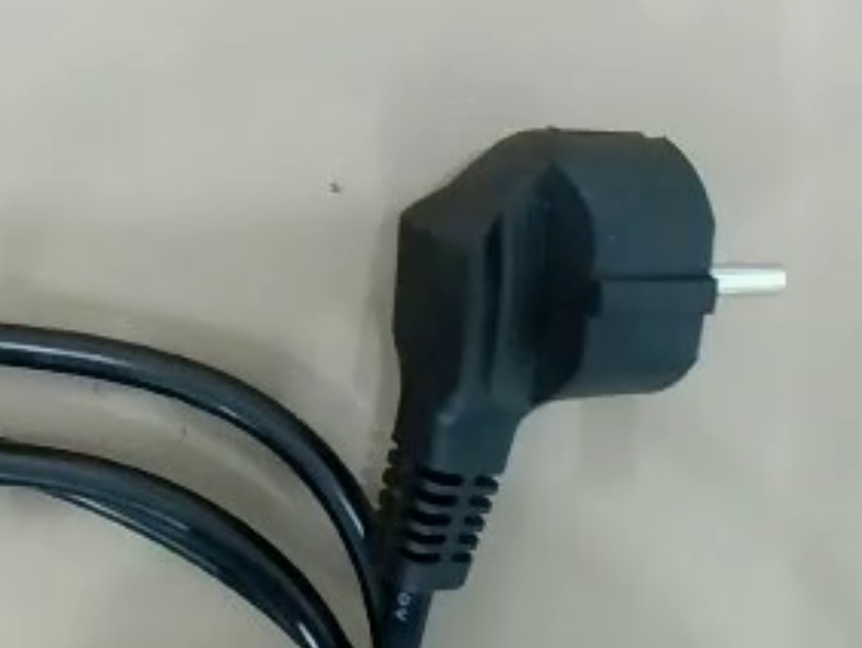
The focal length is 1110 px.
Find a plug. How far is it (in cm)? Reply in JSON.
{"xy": [560, 276], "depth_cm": 13.9}
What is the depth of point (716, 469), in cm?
18.0
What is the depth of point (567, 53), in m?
0.160
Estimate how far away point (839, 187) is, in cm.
16.6
